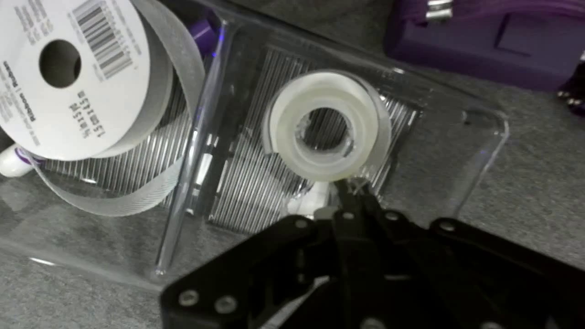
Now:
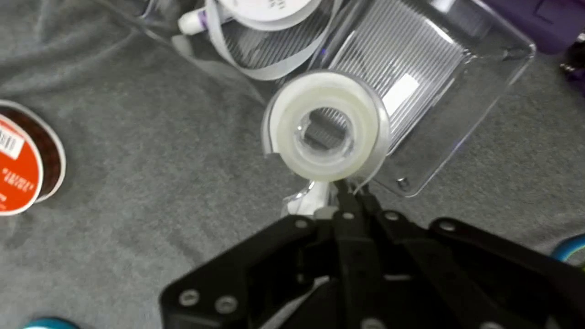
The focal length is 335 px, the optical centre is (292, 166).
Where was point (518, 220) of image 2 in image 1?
hidden
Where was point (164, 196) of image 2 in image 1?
out of view
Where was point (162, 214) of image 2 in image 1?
out of view
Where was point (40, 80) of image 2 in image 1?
out of view
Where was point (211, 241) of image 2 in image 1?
out of view
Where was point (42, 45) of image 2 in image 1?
out of view
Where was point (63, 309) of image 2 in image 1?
out of view
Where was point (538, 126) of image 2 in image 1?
[543, 177]
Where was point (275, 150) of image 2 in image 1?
moved
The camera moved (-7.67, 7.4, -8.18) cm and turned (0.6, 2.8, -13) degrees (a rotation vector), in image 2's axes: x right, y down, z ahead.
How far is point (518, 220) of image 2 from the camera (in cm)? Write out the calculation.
In image 1: hidden, so can't triangulate
Depth ≈ 31.4 cm
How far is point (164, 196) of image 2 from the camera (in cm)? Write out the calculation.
In image 1: out of view, so can't triangulate
Depth ≈ 31.7 cm
